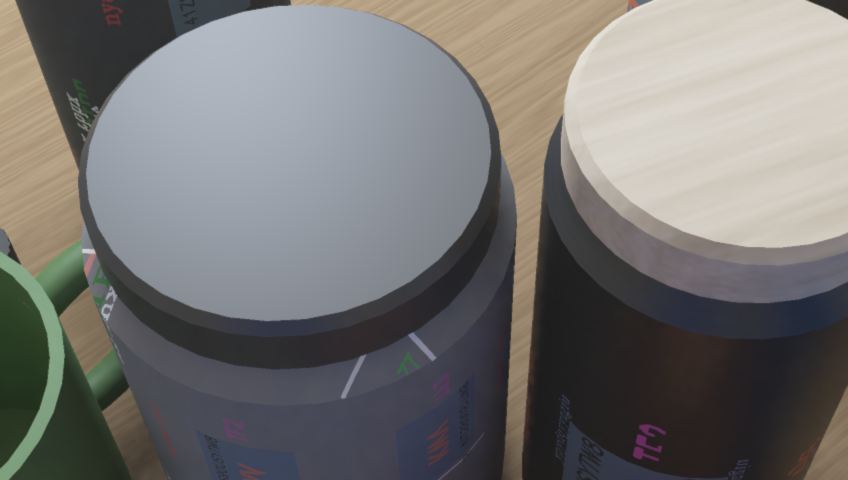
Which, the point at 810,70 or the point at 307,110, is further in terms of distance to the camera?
the point at 307,110

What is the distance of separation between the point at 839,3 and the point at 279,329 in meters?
0.16

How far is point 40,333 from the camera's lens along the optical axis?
314mm

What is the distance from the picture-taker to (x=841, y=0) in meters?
0.31

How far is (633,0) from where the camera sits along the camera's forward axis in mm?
425

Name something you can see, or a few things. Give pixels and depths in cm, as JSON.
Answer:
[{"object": "jar", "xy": [305, 251], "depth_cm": 23.9}]

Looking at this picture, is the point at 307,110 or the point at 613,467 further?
the point at 613,467

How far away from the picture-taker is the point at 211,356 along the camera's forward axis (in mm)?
241

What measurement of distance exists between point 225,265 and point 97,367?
12.1 cm

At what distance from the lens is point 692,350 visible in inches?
9.18

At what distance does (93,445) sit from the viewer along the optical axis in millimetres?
302

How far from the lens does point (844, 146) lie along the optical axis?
0.23m

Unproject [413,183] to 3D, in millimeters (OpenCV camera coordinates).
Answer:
(-2, -10, 247)

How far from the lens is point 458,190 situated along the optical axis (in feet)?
0.81

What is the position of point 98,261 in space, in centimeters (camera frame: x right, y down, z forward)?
(-6.2, 0.4, 26.0)

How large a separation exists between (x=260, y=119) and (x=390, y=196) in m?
0.03

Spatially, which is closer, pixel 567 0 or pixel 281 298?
pixel 281 298

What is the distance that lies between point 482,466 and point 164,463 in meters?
0.07
